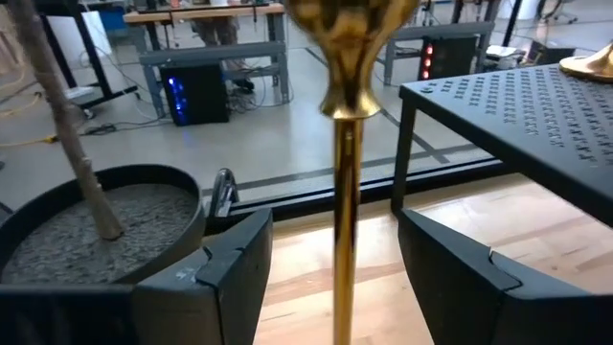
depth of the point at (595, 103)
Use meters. 0.21
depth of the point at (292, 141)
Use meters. 2.33
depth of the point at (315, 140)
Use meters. 2.32
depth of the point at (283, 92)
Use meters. 2.95
